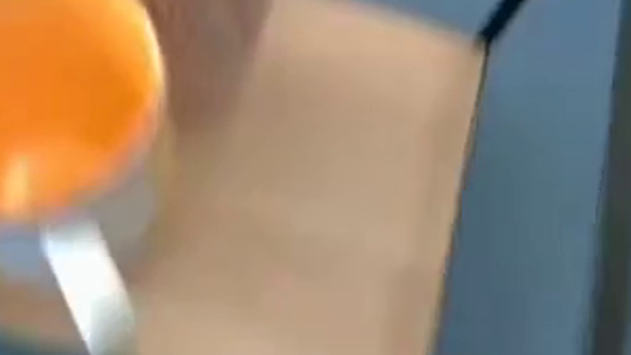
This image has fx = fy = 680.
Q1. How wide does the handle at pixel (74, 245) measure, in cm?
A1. 1.6cm

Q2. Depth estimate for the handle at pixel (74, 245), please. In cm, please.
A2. 18.0cm

